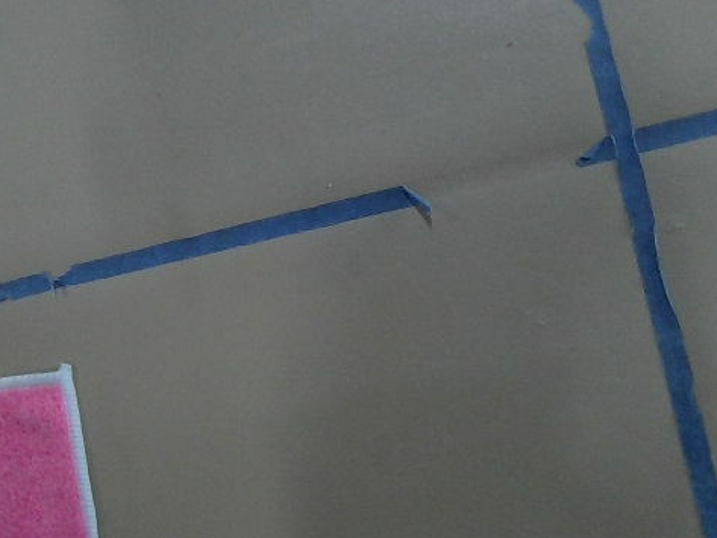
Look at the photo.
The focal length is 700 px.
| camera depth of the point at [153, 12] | 329 mm |
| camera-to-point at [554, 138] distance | 299 mm |
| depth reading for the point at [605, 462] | 300 mm |
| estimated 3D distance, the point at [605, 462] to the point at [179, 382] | 191 mm |
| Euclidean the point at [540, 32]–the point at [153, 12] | 181 mm |
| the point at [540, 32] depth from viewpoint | 298 mm |
